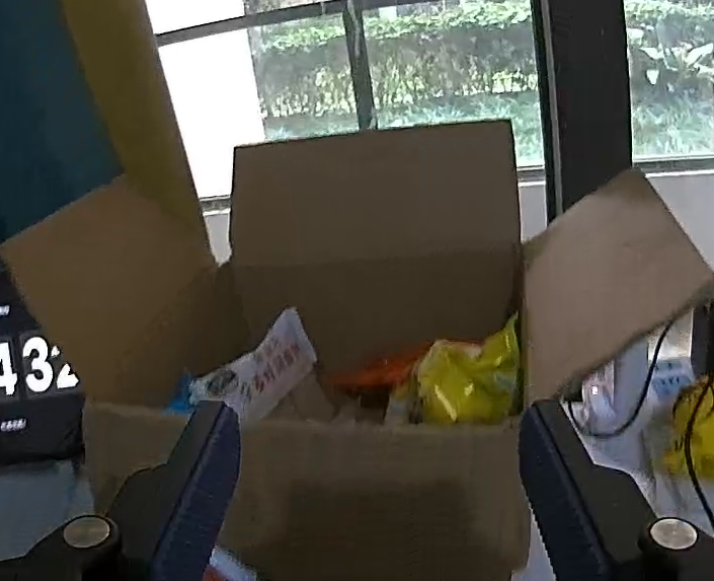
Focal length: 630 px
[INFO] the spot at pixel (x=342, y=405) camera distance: 510 millimeters
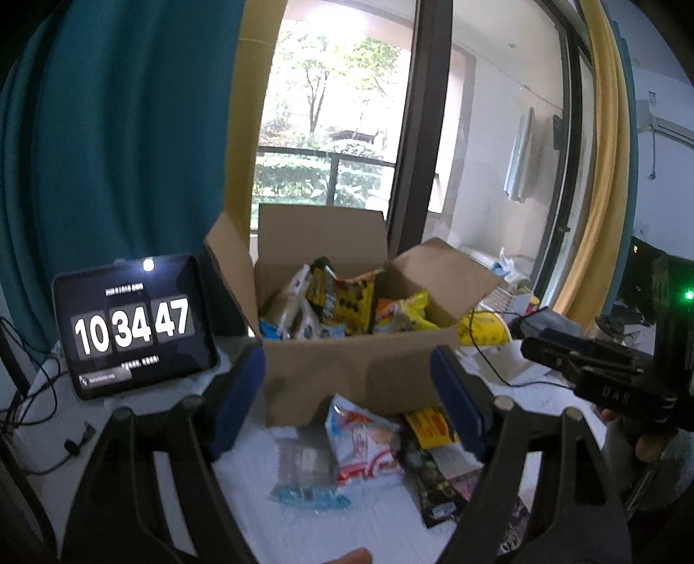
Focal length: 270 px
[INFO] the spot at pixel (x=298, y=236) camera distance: 489 millimeters
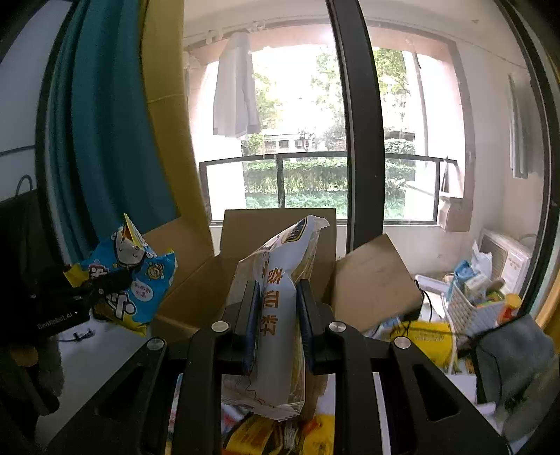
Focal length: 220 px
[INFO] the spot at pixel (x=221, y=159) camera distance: 1897 millimeters
